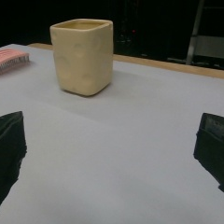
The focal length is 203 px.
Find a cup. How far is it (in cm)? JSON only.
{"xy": [83, 56], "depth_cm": 30.2}
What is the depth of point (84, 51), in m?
0.30
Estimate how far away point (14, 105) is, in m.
0.34
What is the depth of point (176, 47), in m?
1.61
